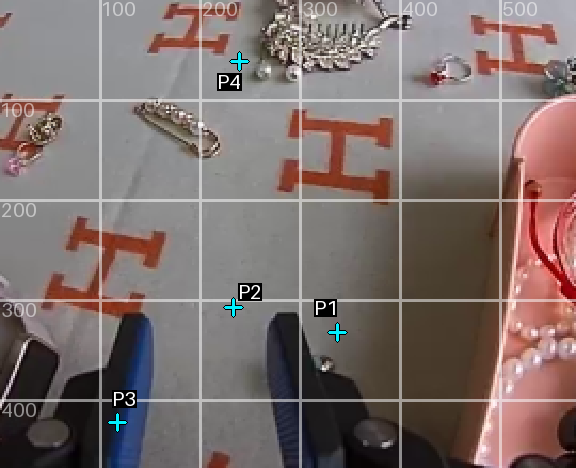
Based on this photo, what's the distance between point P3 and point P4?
8.6 in

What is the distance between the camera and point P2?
7.9 in

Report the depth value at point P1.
7.6 in

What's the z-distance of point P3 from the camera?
3.2 in

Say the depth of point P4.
10.4 in

